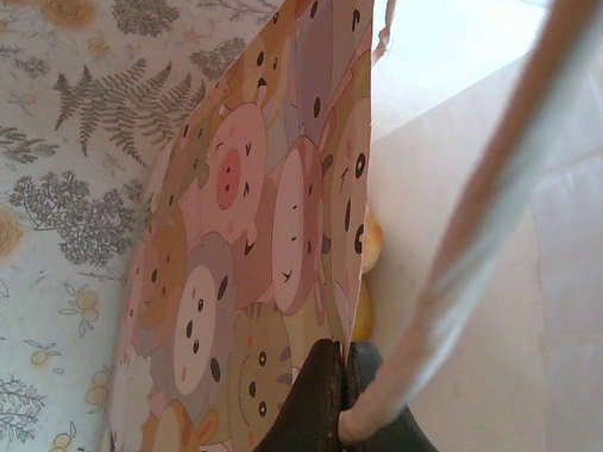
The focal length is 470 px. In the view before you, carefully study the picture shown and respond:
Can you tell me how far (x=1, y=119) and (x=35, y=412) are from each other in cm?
19.9

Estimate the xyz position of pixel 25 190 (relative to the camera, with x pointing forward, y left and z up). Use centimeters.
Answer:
(32.9, 18.9, 2.5)

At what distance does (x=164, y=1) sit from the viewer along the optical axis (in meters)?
0.416

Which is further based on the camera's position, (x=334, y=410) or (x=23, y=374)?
(x=23, y=374)

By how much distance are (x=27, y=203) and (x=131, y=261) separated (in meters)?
0.079

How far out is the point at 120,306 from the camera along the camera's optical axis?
0.329m

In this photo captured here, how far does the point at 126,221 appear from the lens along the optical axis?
1.139 feet

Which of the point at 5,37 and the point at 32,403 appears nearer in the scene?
the point at 32,403

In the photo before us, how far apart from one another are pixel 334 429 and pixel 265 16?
0.459 meters

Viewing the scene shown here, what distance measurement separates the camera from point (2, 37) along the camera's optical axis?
1.162 feet

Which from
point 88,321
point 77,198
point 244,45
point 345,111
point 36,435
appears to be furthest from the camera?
point 244,45

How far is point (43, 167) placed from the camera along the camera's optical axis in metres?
0.338

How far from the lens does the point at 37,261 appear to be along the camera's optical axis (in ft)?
1.047

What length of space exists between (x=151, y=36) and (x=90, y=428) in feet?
1.004

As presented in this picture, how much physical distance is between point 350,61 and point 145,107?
12.31 inches

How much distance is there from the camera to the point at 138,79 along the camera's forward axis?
0.385 meters

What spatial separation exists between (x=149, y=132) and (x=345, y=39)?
298 millimetres

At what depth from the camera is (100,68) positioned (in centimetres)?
37.6

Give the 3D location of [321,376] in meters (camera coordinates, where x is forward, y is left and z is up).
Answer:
(0.076, -0.003, -0.024)

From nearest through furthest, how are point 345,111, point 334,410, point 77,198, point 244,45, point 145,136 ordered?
1. point 334,410
2. point 345,111
3. point 77,198
4. point 145,136
5. point 244,45

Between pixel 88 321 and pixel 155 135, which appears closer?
pixel 88 321

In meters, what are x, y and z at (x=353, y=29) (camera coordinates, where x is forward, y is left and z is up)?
(0.106, -0.012, 0.046)

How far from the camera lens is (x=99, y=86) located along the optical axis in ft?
1.215
